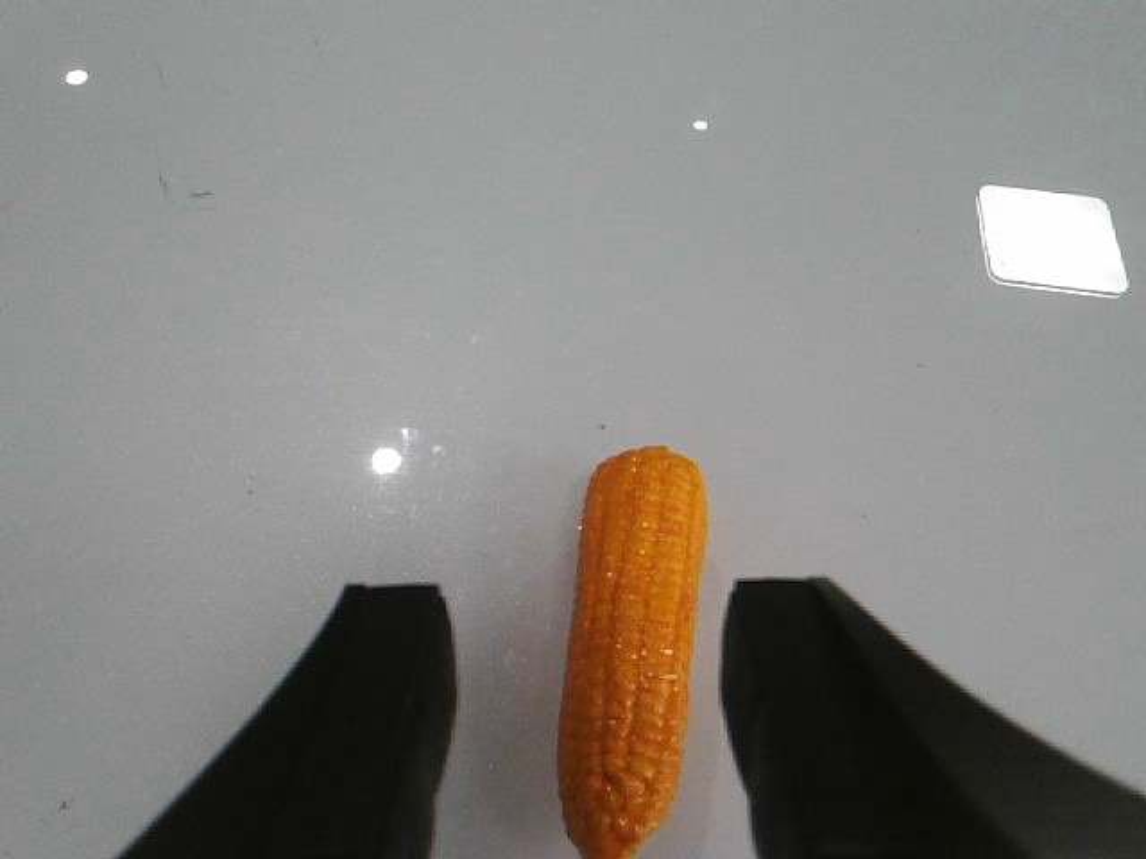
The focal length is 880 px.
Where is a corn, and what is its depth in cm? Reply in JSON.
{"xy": [647, 509], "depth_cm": 29.5}
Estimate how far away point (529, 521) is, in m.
0.340
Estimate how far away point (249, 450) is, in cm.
35.4
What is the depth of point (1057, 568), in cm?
33.7
